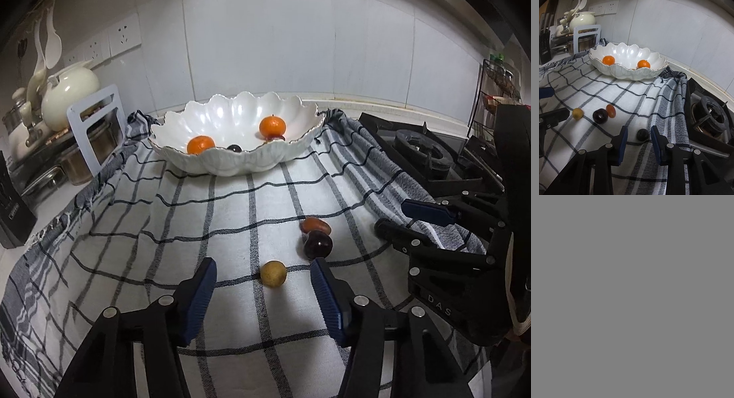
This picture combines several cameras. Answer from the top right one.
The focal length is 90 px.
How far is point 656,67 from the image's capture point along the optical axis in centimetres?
34.5

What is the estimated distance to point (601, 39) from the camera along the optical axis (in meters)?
0.430

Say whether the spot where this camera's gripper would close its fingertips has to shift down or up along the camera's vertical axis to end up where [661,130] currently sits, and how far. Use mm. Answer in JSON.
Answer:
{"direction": "down", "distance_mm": 19}

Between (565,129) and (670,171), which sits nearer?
(670,171)

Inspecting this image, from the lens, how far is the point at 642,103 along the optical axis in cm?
21.5

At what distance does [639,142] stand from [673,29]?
447mm

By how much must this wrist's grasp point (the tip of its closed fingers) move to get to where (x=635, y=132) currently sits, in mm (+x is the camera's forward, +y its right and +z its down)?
(34, -7, 20)

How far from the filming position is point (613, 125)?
0.165 metres

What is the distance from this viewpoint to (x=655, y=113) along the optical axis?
0.183m

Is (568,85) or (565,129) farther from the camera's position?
(568,85)

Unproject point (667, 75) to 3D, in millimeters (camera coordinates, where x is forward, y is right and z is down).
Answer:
(339, 118, -86)

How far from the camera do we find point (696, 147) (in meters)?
0.135

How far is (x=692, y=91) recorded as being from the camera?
0.826 feet

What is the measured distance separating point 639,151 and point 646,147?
13mm

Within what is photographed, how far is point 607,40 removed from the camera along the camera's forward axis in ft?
1.540

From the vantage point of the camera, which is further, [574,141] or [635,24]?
[635,24]

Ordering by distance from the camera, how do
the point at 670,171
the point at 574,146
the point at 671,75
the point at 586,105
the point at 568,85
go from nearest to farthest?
the point at 670,171 → the point at 574,146 → the point at 586,105 → the point at 568,85 → the point at 671,75

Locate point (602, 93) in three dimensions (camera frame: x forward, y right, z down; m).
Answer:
(0.221, -0.086, -0.011)

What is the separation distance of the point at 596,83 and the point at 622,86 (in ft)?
0.250

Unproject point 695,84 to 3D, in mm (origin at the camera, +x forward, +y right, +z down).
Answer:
(242, 182, -45)

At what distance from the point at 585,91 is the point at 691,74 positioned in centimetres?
44.0

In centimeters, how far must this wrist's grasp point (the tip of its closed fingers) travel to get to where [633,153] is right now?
4.7

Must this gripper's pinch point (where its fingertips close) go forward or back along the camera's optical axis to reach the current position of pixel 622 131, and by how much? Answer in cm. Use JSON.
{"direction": "back", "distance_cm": 2.5}

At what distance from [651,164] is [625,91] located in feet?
0.600

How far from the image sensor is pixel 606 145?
0.075 meters

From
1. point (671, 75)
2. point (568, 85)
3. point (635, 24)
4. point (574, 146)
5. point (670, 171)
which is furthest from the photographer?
point (635, 24)

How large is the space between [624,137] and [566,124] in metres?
0.134
